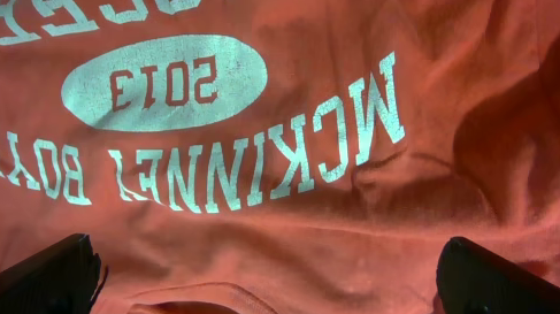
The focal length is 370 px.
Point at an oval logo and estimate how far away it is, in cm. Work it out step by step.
Pixel: (174, 83)
Opposite edges: (157, 40), (170, 128)
Size in the image = √((170 - 157)² + (128 - 40)²) = 89 px
Physical size ≈ 5.6 cm
Depth = focal length · physical size / size in the image = 370 · 5.6 / 89 = 23.3 cm
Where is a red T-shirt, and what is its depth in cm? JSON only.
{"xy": [276, 96], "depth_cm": 21.3}
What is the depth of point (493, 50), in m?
0.184
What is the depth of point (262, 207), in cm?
21.6
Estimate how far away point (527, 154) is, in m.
0.183
